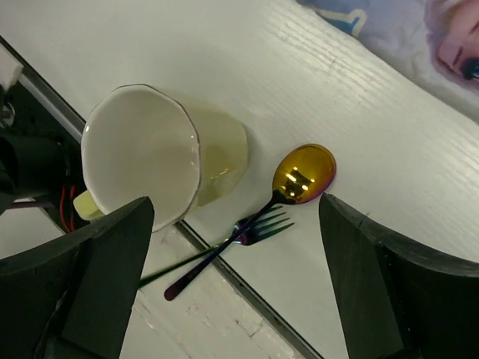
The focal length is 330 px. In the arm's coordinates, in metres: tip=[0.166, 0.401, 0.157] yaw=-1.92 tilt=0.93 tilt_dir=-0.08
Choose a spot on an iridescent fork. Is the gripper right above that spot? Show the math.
Iridescent fork: pixel (266, 227)
Going straight down, the gripper lands at: (290, 187)
Gap right in the image ~ -0.023 m
Gap up in the image ~ -0.035 m
Image right, in the arm's axes = (cos(yaw), sin(yaw)) = (cos(-1.92), sin(-1.92)) = (-0.342, -0.940)
Image up, in the arm's axes = (-sin(yaw), cos(yaw)) = (0.940, -0.342)
Move = gap right * image right + gap up * image up = -0.023 * (-0.342, -0.940) + (-0.035) * (0.940, -0.342) = (-0.025, 0.034) m
New position = tip + move = (0.166, 0.401) + (-0.025, 0.034) = (0.141, 0.435) m
Distance to move = sqrt((-0.025)**2 + 0.034**2) = 0.042 m
Lined up (within 0.02 m)? 0.042 >= 0.02, so no
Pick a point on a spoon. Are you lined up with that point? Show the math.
Spoon: pixel (305, 173)
Going straight down, the gripper lands at: (290, 187)
Gap right in the image ~ 0.012 m
Gap up in the image ~ 0.011 m
Image right, in the arm's axes = (cos(yaw), sin(yaw)) = (cos(-1.92), sin(-1.92)) = (-0.342, -0.940)
Image up, in the arm's axes = (-sin(yaw), cos(yaw)) = (0.940, -0.342)
Move = gap right * image right + gap up * image up = 0.012 * (-0.342, -0.940) + 0.011 * (0.940, -0.342) = (0.006, -0.015) m
New position = tip + move = (0.166, 0.401) + (0.006, -0.015) = (0.172, 0.386) m
Distance to move = sqrt(0.006**2 + (-0.015)**2) = 0.016 m
Lined up (within 0.02 m)? 0.016 < 0.02, so yes
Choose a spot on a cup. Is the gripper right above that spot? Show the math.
Cup: pixel (160, 145)
Going straight down, the gripper lands at: (290, 187)
Gap right in the image ~ -0.085 m
Gap up in the image ~ 0.033 m
Image right, in the arm's axes = (cos(yaw), sin(yaw)) = (cos(-1.92), sin(-1.92)) = (-0.342, -0.940)
Image up, in the arm's axes = (-sin(yaw), cos(yaw)) = (0.940, -0.342)
Move = gap right * image right + gap up * image up = -0.085 * (-0.342, -0.940) + 0.033 * (0.940, -0.342) = (0.060, 0.069) m
New position = tip + move = (0.166, 0.401) + (0.060, 0.069) = (0.226, 0.470) m
Distance to move = sqrt(0.060**2 + 0.069**2) = 0.091 m
Lined up (within 0.02 m)? 0.091 >= 0.02, so no
